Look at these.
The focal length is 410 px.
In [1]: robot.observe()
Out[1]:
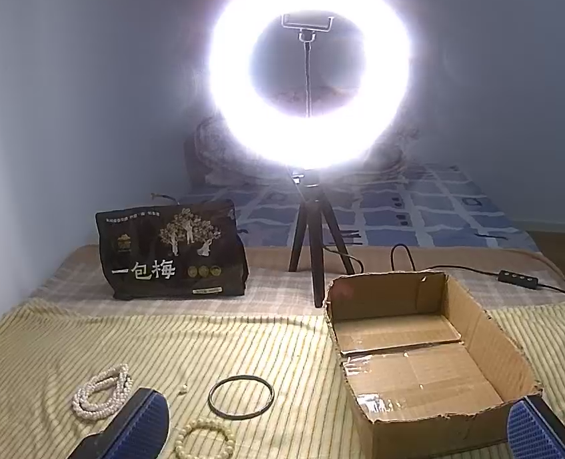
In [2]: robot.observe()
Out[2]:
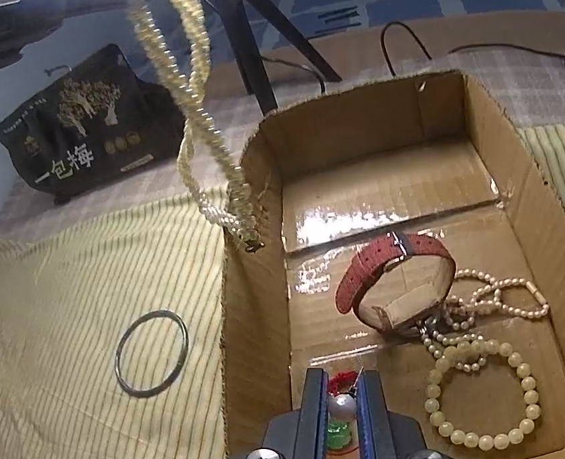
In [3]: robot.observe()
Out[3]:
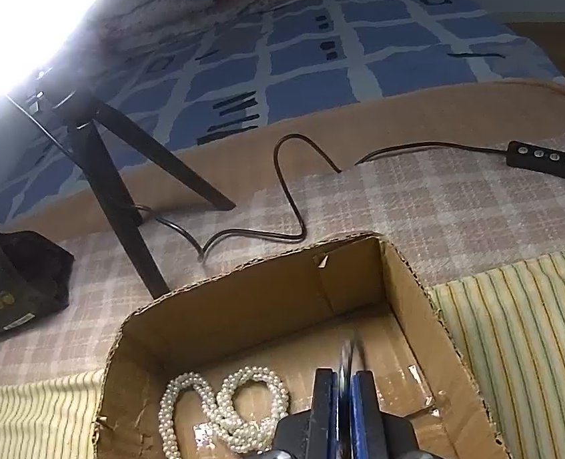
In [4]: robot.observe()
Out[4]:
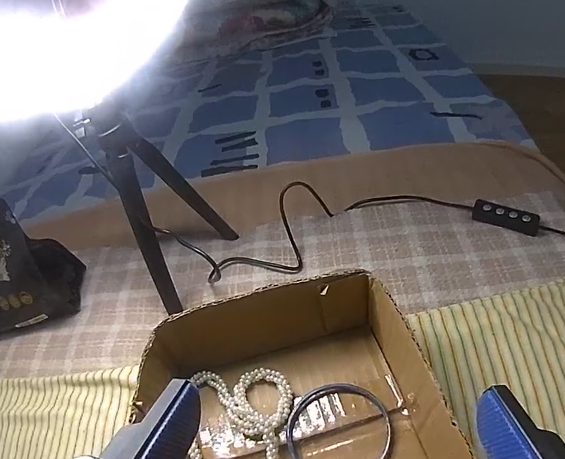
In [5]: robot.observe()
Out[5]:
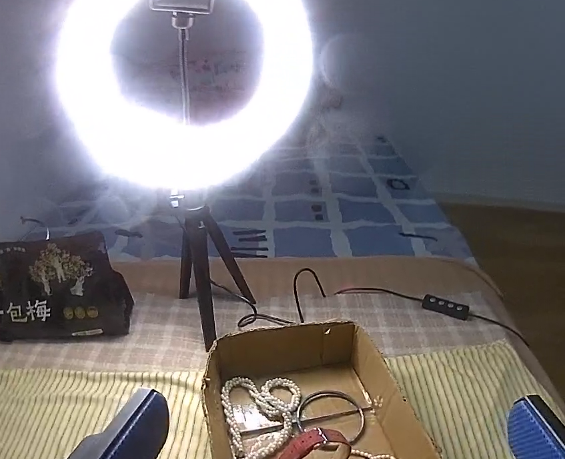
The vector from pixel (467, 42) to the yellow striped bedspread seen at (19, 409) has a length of 183.8 cm.
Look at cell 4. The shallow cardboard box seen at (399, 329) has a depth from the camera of 24.4 cm.
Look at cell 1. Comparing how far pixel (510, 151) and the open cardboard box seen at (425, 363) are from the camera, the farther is pixel (510, 151).
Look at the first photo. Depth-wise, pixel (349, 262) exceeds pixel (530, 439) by 60.3 cm.
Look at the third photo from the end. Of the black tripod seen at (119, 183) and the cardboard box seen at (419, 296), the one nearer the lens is the cardboard box.
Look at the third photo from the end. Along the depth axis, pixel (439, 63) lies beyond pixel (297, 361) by 24.7 cm.
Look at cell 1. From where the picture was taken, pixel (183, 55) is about 132.3 cm away.
